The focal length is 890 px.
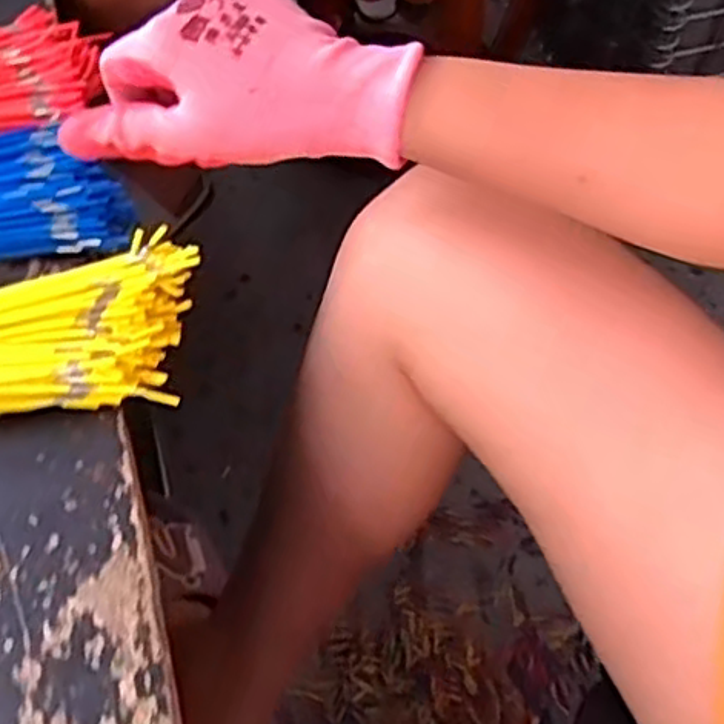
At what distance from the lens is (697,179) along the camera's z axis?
1.123 ft

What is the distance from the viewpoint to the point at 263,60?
34.2cm

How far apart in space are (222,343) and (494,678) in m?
0.451

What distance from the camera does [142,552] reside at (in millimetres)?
351

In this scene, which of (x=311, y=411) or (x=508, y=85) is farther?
(x=311, y=411)

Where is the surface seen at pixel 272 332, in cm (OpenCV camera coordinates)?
(-10.8, -4.0, 106.9)

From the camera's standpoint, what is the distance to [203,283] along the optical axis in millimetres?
1081

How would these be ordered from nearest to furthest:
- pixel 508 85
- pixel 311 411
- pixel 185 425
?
pixel 508 85 < pixel 311 411 < pixel 185 425

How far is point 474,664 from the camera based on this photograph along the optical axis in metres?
0.887

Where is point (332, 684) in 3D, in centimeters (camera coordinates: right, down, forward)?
(-2.9, 28.0, 87.2)

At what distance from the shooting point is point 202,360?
104.6 centimetres

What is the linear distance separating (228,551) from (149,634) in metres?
0.594

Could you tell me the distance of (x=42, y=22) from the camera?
0.471 m

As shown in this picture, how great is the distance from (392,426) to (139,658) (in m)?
0.195

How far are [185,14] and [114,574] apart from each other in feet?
0.723

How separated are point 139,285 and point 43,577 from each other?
11.8cm

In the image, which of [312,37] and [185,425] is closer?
[312,37]

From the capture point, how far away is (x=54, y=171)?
1.382ft

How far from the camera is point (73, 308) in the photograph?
1.233 feet

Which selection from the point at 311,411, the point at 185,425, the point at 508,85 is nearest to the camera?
the point at 508,85

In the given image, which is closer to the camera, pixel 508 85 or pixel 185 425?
pixel 508 85

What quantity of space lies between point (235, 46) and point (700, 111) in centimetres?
18.6

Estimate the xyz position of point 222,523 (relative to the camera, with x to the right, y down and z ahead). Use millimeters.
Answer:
(-144, 155, 943)
